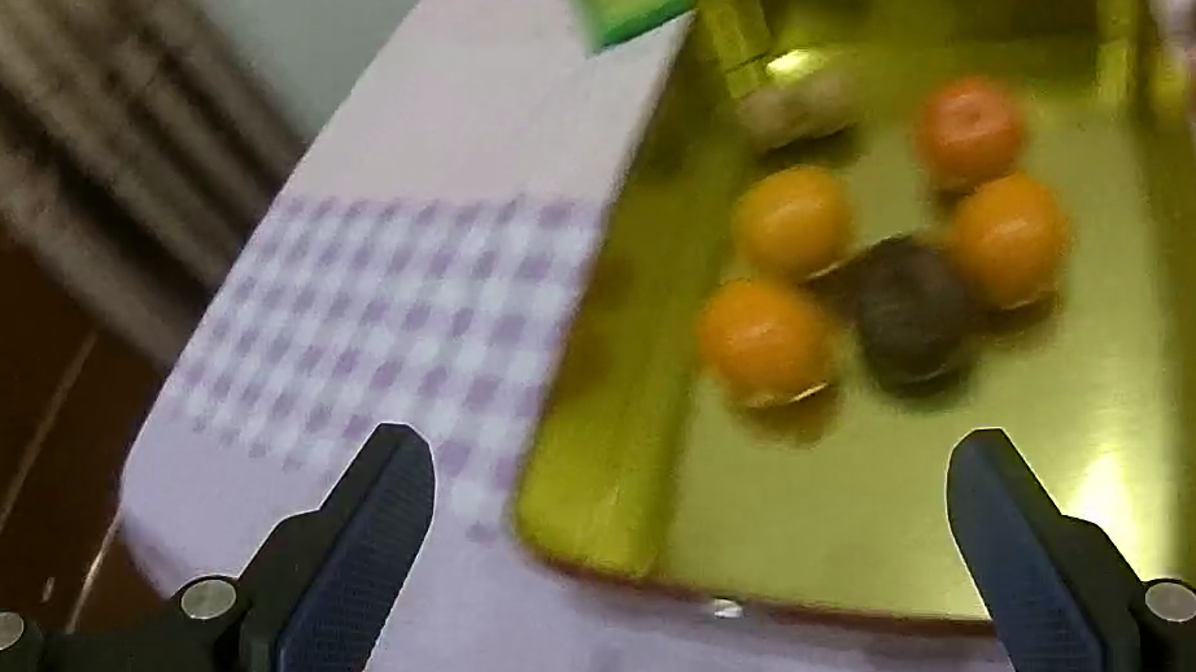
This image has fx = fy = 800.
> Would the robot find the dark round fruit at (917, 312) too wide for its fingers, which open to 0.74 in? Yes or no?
Yes.
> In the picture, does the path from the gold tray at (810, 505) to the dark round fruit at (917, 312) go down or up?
up
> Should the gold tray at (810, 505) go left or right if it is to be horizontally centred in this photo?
left
